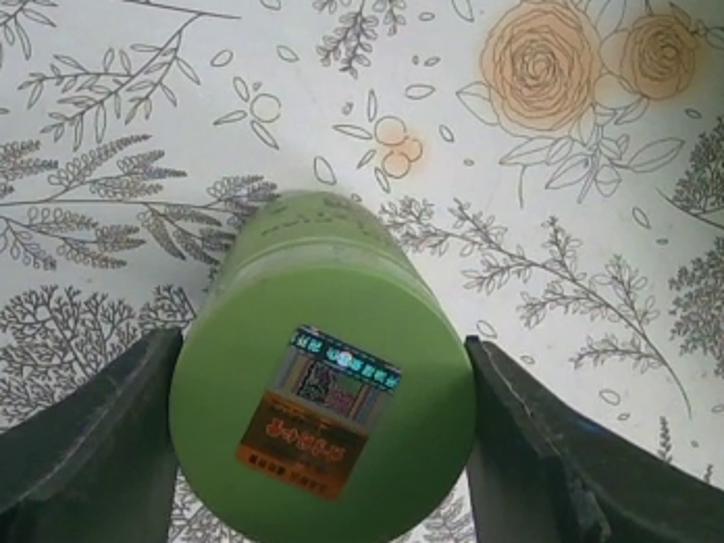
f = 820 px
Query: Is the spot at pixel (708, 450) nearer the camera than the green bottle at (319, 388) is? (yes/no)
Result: no
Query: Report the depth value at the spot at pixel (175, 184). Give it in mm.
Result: It's 222mm away.
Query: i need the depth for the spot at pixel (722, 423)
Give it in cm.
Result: Estimated at 28.6cm.
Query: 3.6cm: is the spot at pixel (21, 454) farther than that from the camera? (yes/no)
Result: yes
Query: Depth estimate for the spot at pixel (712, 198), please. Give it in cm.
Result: It's about 27.0cm away.
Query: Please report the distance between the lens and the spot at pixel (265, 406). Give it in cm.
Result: Depth: 12.9cm.
